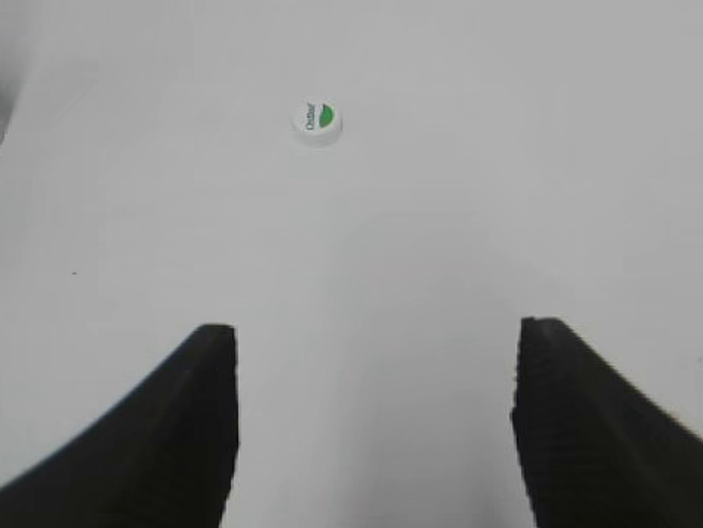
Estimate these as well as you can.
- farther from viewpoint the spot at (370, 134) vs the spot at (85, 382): spot at (370, 134)
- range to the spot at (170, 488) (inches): 3.5
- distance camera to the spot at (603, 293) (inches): 15.7
